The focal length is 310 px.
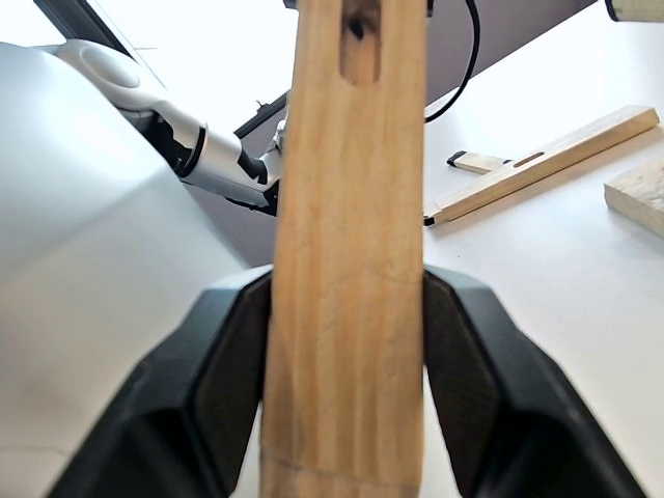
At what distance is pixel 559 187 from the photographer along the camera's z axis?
0.308m

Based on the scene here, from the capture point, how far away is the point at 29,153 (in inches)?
5.52

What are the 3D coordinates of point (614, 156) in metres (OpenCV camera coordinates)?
(0.264, -0.103, 0.297)

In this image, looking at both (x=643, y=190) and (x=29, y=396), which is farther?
(x=643, y=190)

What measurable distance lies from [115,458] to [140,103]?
11.83 inches

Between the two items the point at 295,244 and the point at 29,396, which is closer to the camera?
the point at 295,244

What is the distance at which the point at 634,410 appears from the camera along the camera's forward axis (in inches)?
6.12

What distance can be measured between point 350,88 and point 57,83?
186mm

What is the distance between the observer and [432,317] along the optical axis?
80 mm

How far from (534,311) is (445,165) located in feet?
1.097

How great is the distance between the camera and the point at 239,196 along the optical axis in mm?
386

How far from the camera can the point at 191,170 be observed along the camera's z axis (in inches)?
12.68

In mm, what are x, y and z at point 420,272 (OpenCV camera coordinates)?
(23, 2, 84)

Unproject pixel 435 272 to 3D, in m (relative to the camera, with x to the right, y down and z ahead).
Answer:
(0.026, 0.002, 0.083)

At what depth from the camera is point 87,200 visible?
14.7 centimetres

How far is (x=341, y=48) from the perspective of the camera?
0.094 metres

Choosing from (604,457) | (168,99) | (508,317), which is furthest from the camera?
(168,99)

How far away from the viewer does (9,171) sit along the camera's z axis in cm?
13.0

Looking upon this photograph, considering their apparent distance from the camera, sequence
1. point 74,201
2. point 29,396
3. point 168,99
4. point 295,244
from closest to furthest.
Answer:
point 295,244 → point 29,396 → point 74,201 → point 168,99

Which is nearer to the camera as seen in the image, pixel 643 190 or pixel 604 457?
pixel 604 457

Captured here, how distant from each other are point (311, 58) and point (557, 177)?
1.063 ft

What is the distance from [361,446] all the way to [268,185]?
368 millimetres

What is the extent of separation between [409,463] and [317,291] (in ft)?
0.158
